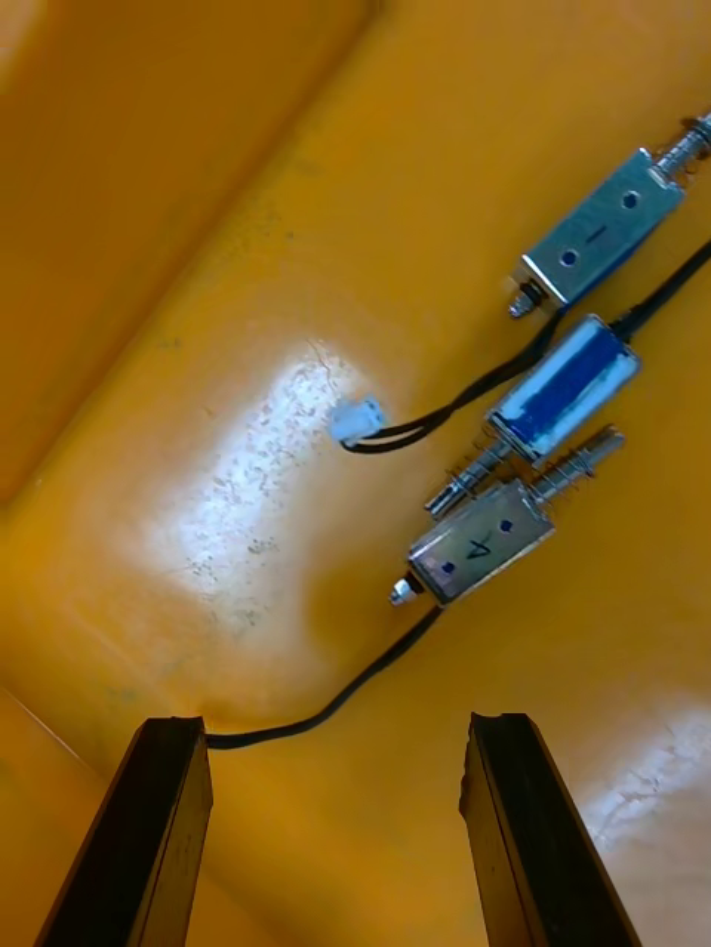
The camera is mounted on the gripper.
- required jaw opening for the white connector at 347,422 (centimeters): 1.3
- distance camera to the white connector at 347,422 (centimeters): 14.0
